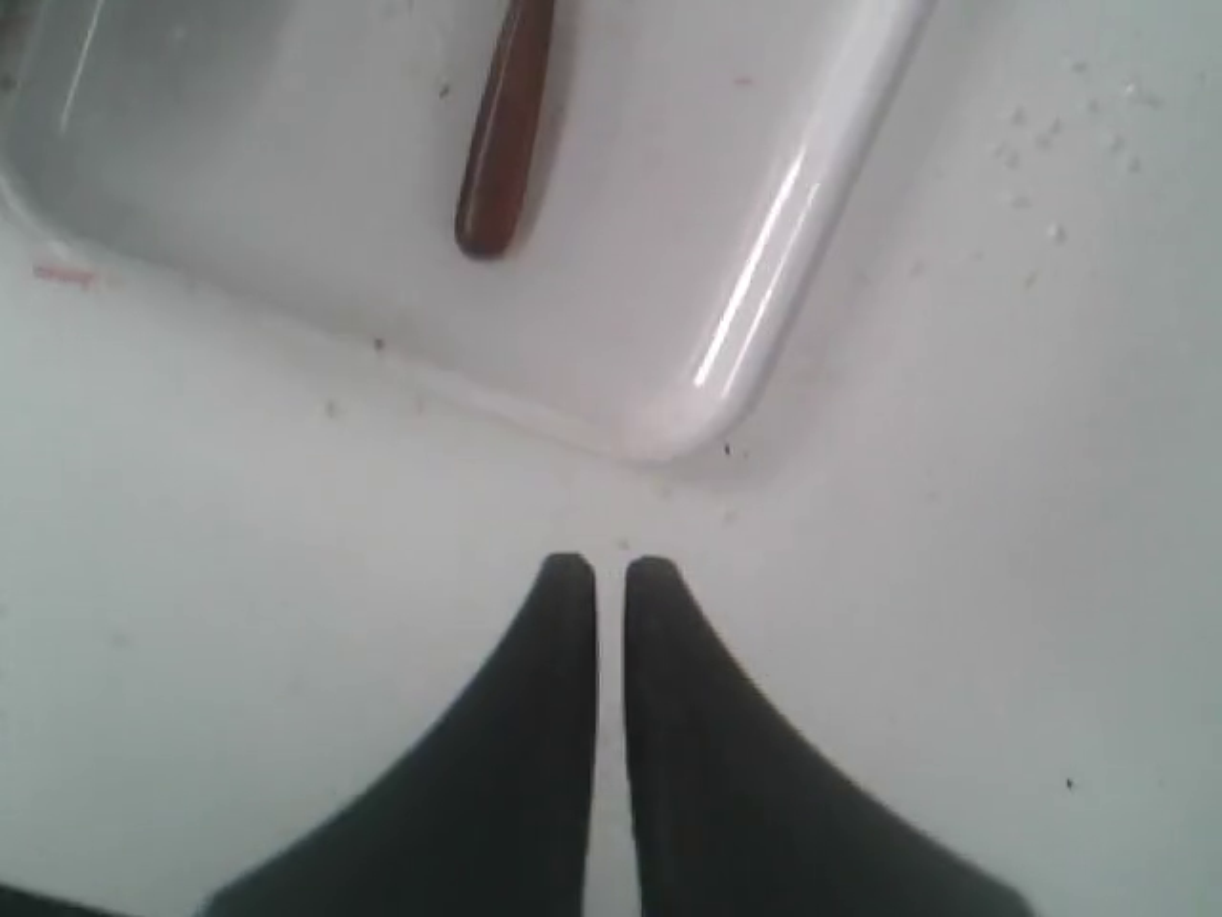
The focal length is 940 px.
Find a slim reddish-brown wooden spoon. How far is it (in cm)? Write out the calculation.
Position in the image: (503, 144)
Edge pixels: (478, 122), (535, 133)
Apparent span = sqrt((535 - 478)^2 + (133 - 122)^2) = 58 px
True span ≈ 1.5 cm
Depth = focal length * true span / apparent span = 940 * 1.5 / 58 = 24.3 cm
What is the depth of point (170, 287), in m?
0.249
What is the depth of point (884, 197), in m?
0.279
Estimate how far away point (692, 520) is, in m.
0.279
